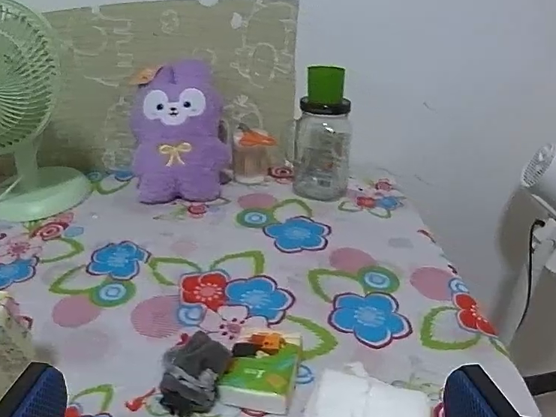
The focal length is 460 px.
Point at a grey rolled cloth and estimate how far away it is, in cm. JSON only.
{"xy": [194, 372], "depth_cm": 31.6}
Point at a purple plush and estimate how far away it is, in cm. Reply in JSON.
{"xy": [178, 132], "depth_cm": 62.8}
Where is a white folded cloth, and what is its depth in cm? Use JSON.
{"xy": [367, 416], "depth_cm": 29.6}
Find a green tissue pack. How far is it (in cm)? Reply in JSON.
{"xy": [265, 372], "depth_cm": 33.5}
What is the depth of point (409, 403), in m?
0.307
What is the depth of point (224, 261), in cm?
51.7
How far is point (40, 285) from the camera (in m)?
0.472
